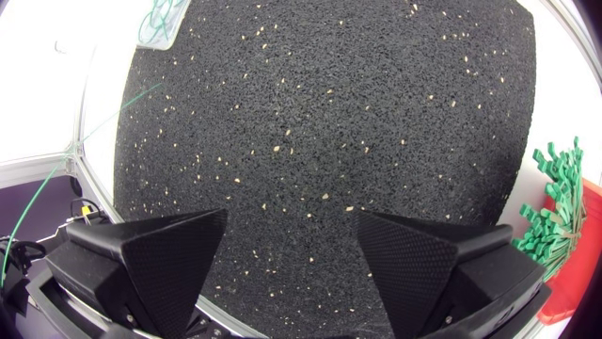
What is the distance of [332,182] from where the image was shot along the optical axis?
19.6 centimetres

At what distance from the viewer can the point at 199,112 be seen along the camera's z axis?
23.9 cm

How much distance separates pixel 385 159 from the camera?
0.178 metres

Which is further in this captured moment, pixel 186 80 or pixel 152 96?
pixel 152 96

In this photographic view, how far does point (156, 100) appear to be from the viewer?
26.7 centimetres

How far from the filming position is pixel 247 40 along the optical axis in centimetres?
20.9

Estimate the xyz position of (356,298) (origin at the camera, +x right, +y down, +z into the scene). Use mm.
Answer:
(74, 159, 200)

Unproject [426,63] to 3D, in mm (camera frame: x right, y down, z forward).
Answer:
(123, -87, 154)

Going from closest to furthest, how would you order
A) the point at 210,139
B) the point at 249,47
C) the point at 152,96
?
1. the point at 249,47
2. the point at 210,139
3. the point at 152,96

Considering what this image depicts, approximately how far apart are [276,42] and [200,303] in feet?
1.287

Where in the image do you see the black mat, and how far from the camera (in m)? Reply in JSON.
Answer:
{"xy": [320, 112], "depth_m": 0.193}

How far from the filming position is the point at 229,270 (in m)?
0.254

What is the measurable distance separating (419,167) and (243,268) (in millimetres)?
236

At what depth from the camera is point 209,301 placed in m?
0.282

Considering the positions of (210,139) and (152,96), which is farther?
(152,96)

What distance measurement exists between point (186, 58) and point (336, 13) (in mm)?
197

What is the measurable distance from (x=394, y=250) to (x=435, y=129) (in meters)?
0.143

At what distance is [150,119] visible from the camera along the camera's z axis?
0.903 feet
